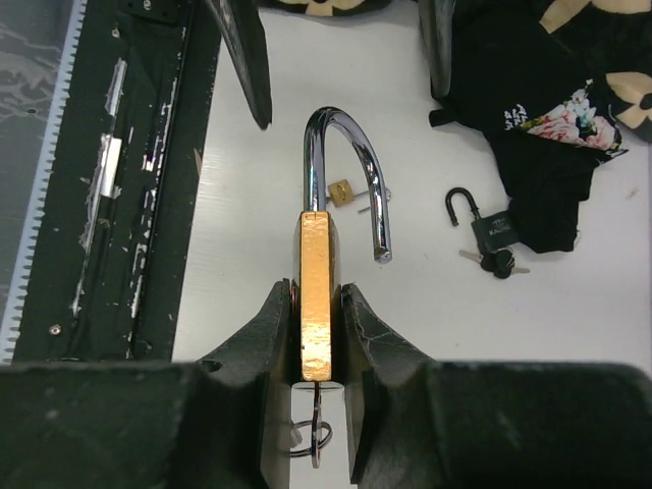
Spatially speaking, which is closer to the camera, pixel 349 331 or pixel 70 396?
pixel 70 396

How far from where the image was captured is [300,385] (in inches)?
2.52

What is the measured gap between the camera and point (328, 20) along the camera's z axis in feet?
1.795

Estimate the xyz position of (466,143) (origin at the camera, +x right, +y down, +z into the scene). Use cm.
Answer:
(20.3, -14.9, 57.4)

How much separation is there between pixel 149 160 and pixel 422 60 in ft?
1.316

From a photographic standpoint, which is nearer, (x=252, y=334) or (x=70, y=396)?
(x=70, y=396)

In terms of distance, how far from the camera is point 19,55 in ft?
1.466

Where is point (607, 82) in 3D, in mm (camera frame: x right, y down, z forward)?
(420, -244, 587)

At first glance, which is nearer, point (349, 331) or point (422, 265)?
point (349, 331)

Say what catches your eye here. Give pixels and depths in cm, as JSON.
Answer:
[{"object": "black padlock", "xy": [496, 232], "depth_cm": 54.1}, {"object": "black cloth", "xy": [530, 112], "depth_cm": 50.9}, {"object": "open shackle", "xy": [346, 168], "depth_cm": 52.8}]

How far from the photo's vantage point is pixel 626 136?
0.644 m

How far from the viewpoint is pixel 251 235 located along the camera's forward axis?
0.488m

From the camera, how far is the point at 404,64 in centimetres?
56.6

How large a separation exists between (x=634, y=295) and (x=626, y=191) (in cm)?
16.8

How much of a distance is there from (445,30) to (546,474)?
158mm

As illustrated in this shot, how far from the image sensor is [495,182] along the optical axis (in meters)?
0.578

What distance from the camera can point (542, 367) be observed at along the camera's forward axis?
1.38 inches

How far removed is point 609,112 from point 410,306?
40.9cm
